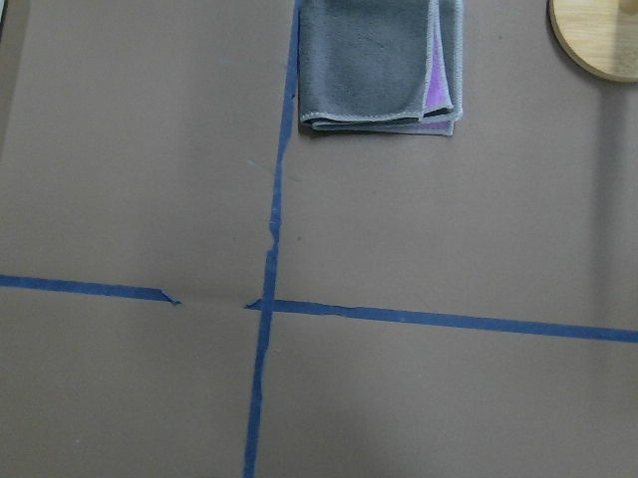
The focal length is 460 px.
> How far is the surface at (50, 393) from me, looking through this camera, in inches?
15.1 in
> Does the surface at (492, 208) lie beyond 20 in of the camera? Answer yes or no.
No
> i need the depth for the surface at (389, 433)
Answer in inches.
14.8 in
> What is the Euclidean distance between the surface at (465, 204) and the surface at (389, 433), in inches?
7.8 in
> Estimate the distance that separates the surface at (287, 331) and the surface at (492, 208). Answer in inches.
7.9 in
> how far away is the surface at (228, 123) from the camera in this shot
Answer in inches.
15.5 in
